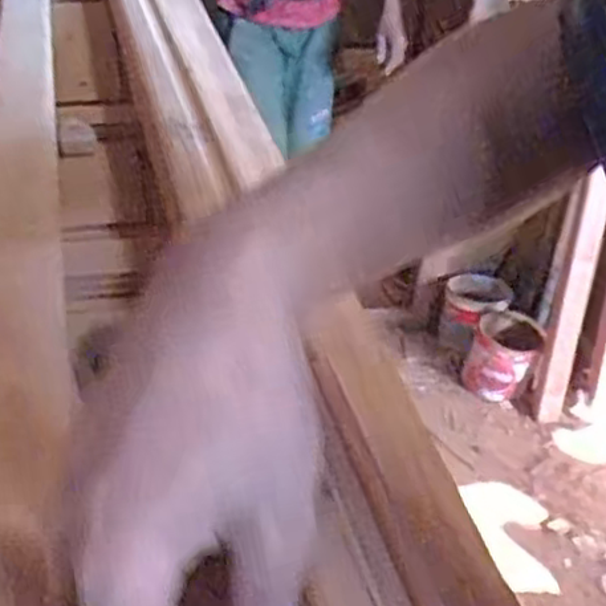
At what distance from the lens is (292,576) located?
22.8 cm

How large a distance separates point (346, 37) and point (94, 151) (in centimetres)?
212.0

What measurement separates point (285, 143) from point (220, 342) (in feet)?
7.912

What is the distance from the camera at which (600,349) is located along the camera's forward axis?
2379 mm

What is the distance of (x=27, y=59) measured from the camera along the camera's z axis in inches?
39.26

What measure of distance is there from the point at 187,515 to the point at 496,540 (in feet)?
5.962

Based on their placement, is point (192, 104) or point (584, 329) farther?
point (584, 329)

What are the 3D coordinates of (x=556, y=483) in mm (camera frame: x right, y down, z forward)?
(627, 454, 2145)

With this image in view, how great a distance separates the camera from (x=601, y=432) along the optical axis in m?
2.357

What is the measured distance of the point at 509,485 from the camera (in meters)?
2.117

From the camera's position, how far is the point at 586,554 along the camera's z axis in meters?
1.899

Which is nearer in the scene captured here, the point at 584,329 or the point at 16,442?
the point at 16,442

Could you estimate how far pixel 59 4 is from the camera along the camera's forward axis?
1.330 m

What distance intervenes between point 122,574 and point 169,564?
0.012 meters

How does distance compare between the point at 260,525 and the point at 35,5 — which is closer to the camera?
the point at 260,525

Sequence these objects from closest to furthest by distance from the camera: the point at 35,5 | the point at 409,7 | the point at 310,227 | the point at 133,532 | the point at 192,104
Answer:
the point at 133,532
the point at 310,227
the point at 192,104
the point at 35,5
the point at 409,7

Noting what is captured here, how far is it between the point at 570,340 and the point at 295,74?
3.532 ft

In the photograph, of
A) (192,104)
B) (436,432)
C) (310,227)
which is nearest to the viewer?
(310,227)

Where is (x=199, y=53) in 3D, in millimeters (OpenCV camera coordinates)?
(-136, -320, 1105)

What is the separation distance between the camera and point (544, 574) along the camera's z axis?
71.62 inches

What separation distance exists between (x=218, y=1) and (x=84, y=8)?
1032mm

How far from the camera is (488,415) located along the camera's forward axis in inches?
90.88

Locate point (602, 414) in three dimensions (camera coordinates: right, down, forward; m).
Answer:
(0.816, 0.312, 2.397)
